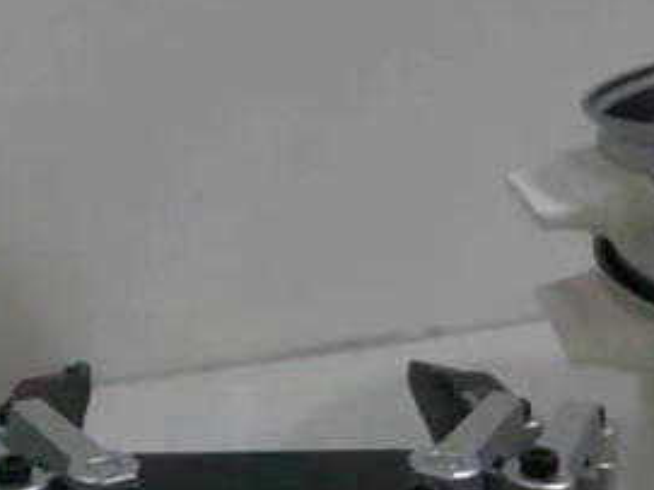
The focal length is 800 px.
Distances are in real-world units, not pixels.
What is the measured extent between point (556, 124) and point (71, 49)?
400mm

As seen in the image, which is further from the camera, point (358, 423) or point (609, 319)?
point (358, 423)

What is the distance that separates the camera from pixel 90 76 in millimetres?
639

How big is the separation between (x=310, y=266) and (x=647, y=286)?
373 millimetres

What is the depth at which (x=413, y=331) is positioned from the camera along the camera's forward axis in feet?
2.319

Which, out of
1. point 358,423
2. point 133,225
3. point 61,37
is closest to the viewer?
point 358,423

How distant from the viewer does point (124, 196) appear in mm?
670

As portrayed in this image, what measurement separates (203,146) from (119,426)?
23.9cm

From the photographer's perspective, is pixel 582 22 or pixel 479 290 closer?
pixel 582 22

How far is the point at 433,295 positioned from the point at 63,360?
33.7 cm

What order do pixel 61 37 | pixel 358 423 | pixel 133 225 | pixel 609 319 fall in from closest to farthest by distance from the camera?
pixel 609 319
pixel 358 423
pixel 61 37
pixel 133 225

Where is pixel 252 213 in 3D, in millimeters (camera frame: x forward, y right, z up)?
(676, -66, 27)

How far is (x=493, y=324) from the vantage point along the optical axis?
70.5cm

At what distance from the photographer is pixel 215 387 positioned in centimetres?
67.5

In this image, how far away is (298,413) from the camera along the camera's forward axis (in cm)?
60.9

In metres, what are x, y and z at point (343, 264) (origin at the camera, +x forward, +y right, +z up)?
(0.691, 0.012, -0.016)

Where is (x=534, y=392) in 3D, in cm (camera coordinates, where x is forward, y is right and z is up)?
(58.9, 14.2, -10.2)

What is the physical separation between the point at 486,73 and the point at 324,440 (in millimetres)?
310

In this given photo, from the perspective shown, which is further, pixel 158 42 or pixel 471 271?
pixel 471 271

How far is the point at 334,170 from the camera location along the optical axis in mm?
666

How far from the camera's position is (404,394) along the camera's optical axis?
61.5 centimetres

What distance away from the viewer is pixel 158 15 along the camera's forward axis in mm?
626
